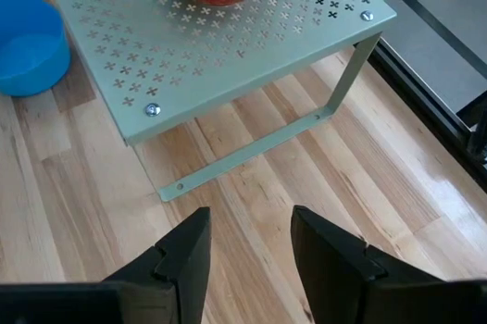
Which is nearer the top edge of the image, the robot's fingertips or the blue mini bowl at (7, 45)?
the blue mini bowl at (7, 45)

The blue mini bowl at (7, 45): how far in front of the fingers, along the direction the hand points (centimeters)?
30.1 centimeters

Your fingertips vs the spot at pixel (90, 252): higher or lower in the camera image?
higher

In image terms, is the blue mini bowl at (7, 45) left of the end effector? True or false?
true

